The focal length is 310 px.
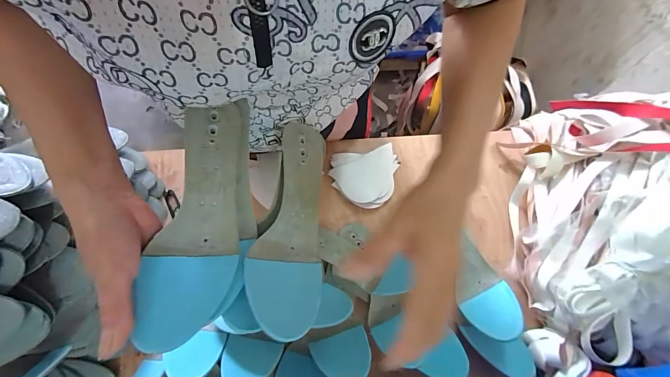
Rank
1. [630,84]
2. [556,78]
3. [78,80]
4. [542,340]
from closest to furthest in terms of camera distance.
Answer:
1. [78,80]
2. [542,340]
3. [630,84]
4. [556,78]

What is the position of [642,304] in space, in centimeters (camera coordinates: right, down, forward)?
(36.0, 13.5, 36.2)

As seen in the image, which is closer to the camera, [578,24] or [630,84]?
[630,84]

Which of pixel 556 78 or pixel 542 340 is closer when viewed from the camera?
pixel 542 340

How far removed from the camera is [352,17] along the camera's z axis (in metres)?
0.203

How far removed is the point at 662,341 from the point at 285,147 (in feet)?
1.757

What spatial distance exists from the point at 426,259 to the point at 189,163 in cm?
23.5

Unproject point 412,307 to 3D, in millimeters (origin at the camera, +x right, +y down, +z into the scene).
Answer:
(58, 90, 233)

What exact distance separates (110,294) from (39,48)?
22.0 centimetres

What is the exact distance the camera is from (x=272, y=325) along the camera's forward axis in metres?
0.258

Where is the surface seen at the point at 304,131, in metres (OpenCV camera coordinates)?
(-0.037, -0.070, 0.379)

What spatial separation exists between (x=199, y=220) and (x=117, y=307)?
0.099 metres

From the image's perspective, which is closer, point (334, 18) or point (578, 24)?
point (334, 18)

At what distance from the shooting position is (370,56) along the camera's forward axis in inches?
9.19

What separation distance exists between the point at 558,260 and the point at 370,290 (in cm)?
29.1

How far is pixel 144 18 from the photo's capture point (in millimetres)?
181

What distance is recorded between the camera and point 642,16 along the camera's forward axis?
0.822 m

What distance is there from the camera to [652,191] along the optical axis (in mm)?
442

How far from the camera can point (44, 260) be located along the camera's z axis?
0.392 m

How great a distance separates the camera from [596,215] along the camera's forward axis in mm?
474

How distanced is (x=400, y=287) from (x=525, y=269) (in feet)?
0.755

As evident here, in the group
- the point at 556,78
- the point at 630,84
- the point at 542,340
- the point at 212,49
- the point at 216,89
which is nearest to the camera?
the point at 212,49

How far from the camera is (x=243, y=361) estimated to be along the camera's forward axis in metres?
0.412
